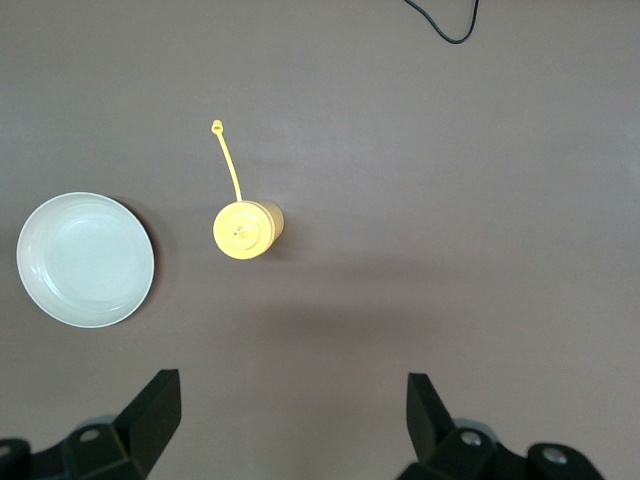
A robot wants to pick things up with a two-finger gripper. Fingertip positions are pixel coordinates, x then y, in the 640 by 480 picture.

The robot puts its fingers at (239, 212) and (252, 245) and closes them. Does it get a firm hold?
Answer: No

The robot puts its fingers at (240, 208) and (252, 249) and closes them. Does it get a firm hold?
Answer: No

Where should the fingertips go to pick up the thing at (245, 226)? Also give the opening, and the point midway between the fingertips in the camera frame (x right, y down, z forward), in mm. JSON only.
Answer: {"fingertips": [[232, 194], [260, 263]], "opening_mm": 81, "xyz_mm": [-84, -14, 426]}

